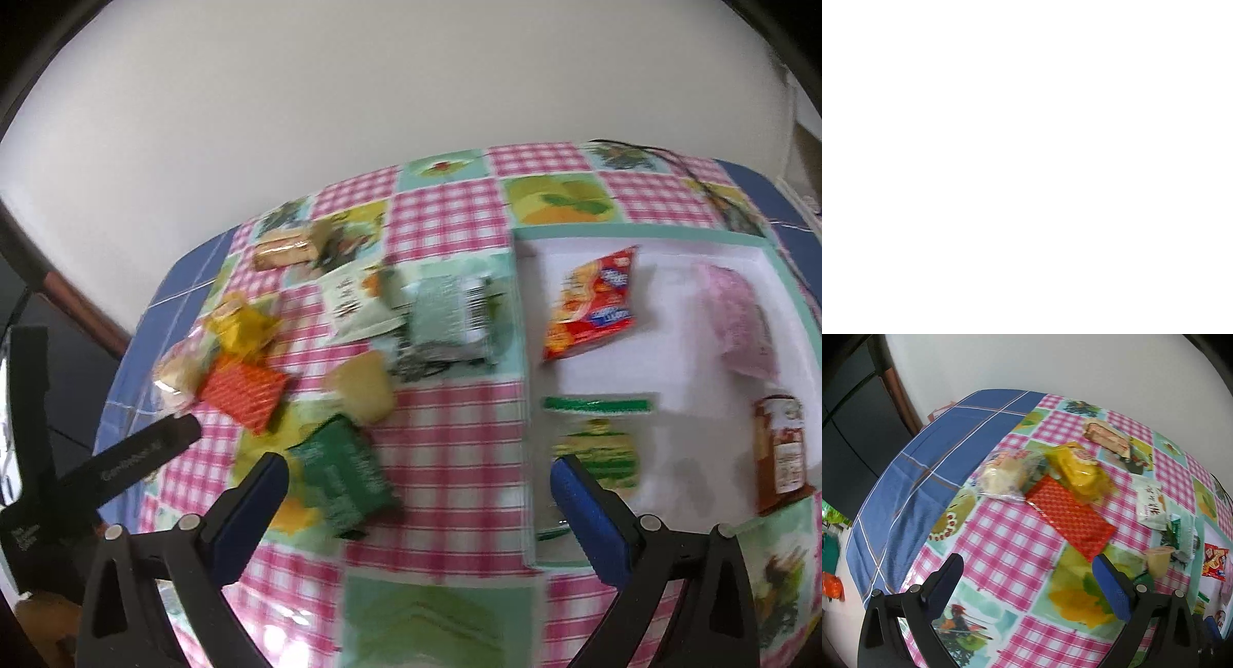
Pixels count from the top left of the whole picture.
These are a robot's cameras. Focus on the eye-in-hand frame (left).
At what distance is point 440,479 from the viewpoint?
180 mm

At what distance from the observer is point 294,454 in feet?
0.620

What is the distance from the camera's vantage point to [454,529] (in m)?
0.162

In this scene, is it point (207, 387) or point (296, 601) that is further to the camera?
point (207, 387)

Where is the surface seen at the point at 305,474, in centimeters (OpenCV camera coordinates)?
(-6.9, 7.0, 17.8)

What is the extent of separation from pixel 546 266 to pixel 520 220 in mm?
62

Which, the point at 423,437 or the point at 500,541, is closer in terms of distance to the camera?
the point at 500,541

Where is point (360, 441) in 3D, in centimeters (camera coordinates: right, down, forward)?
(-3.5, 4.8, 18.8)

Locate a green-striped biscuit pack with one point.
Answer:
(599,444)

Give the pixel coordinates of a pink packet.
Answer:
[738, 324]

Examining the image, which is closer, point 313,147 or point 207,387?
point 207,387

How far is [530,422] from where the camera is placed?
17.4 centimetres

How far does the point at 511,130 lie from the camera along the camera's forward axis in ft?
1.077

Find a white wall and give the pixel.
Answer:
(360, 88)

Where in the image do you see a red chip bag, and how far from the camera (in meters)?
(591, 304), 0.151 meters

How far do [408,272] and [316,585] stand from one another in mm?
256

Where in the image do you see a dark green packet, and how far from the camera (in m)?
(344,475), 0.170 m

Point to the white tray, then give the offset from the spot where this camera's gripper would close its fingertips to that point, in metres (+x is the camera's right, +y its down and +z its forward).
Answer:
(524, 391), offset (0.056, -0.021, 0.032)

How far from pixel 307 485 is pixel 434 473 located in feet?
0.256

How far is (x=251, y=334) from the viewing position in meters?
0.256

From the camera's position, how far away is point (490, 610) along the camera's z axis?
5.12 inches

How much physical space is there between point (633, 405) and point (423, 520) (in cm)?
13.8

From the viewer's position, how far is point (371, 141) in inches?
14.21
